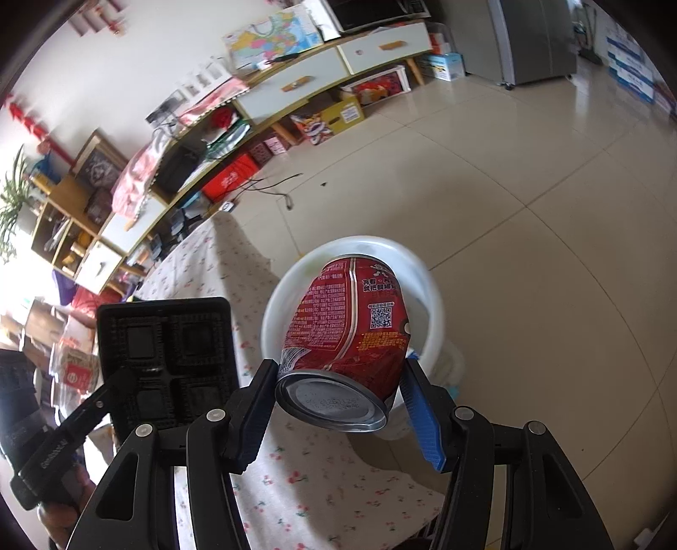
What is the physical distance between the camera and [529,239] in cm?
49.2

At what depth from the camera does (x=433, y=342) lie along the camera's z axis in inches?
7.84

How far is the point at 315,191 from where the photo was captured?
85.1cm

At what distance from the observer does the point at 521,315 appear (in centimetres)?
44.2

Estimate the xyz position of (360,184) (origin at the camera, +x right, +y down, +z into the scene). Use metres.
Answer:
(0.064, -0.362, 0.778)

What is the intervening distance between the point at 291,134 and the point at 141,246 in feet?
3.145

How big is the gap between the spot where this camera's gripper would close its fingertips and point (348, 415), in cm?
2.7

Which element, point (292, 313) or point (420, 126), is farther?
point (420, 126)

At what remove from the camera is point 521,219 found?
1.695 feet

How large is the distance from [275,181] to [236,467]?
110.6 centimetres

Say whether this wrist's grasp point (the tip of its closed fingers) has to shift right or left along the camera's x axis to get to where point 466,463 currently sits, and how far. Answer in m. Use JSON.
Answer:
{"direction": "right", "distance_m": 0.033}

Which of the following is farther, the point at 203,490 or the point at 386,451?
the point at 386,451

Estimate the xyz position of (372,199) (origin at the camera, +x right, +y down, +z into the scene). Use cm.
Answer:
(9.4, -29.3, 73.1)

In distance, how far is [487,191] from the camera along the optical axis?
587 millimetres

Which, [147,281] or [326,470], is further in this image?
[147,281]

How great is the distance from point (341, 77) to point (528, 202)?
915mm

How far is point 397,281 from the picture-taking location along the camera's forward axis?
0.136 meters

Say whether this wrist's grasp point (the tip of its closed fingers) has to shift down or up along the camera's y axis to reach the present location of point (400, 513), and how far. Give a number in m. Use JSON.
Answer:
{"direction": "down", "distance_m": 0.209}

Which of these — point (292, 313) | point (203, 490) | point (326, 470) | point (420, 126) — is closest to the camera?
point (203, 490)

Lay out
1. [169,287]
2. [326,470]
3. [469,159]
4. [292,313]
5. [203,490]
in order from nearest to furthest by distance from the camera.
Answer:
1. [203,490]
2. [326,470]
3. [292,313]
4. [169,287]
5. [469,159]

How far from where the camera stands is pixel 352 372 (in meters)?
0.102

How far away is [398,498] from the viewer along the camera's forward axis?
244 mm

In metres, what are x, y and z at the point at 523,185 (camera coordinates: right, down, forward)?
(0.514, -0.317, 0.549)

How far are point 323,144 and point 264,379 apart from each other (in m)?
1.131

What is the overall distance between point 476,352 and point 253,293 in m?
0.419

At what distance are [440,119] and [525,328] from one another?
0.852 meters

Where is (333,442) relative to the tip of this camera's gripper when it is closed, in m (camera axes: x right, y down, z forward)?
(-0.010, 0.152, 0.174)
